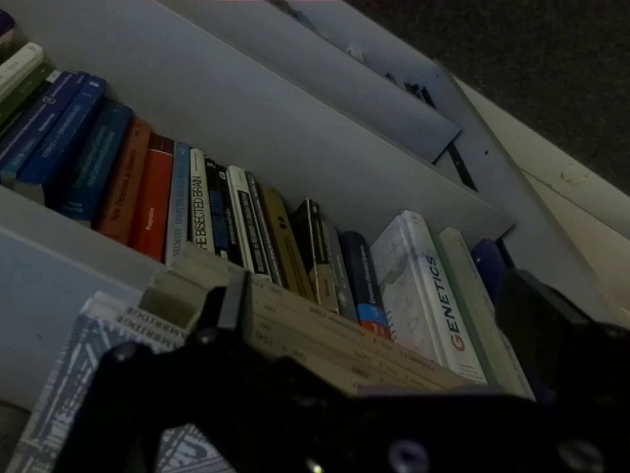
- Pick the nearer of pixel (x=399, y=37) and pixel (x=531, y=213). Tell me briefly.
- In the depth comparison of pixel (x=399, y=37) and pixel (x=531, y=213), the closer one is pixel (x=531, y=213).
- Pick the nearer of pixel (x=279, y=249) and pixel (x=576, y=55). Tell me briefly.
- In the depth comparison of pixel (x=279, y=249) and pixel (x=576, y=55), the closer one is pixel (x=279, y=249).
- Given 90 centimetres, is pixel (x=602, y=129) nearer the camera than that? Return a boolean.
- false
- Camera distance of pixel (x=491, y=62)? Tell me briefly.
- Along the camera's viewing axis, pixel (x=491, y=62) is 126 centimetres out.
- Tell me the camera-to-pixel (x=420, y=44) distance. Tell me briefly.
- Measured from the camera, pixel (x=420, y=44) is 125 centimetres away.
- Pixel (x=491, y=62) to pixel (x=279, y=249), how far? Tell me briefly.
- A straight line from pixel (x=491, y=62) to pixel (x=279, y=249) would be 104 centimetres long.
